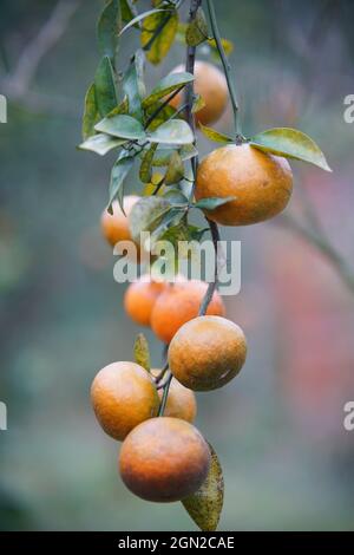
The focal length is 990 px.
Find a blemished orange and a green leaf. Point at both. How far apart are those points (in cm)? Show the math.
Blemished orange: at (244, 184), depth ≈ 62.1 cm
Green leaf: at (208, 497), depth ≈ 62.7 cm
Gap in the image plane ≈ 19.9 cm
Depth gap = 62.7 - 62.1 = 0.6 cm
Total distance = sqrt(gap in the image plane^2 + depth gap^2) = sqrt(19.9^2 + 0.6^2) = 19.9 cm
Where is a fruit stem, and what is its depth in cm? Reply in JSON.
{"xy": [165, 396], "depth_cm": 62.7}
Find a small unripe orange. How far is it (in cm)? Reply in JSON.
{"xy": [164, 459], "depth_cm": 58.6}
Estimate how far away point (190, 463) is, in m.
0.588
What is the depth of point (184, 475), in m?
0.587
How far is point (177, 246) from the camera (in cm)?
64.4
